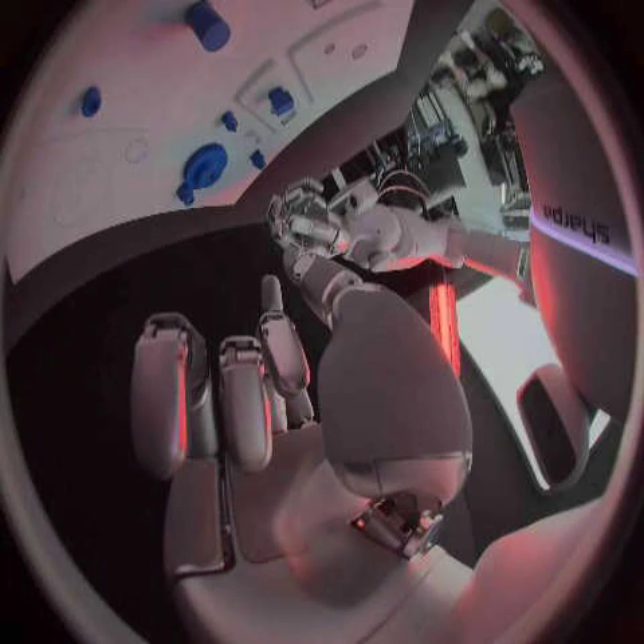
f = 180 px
What's the distance to point 228,132 from the camera position?
A) 16 centimetres
B) 53 centimetres
C) 96 centimetres
D) 29 centimetres
A
Now determine: point 454,188 or point 185,145, which is farther from the camera?
A) point 185,145
B) point 454,188
B
Which is at a greater distance from the camera, point 310,161 or point 247,176?
A) point 247,176
B) point 310,161
B
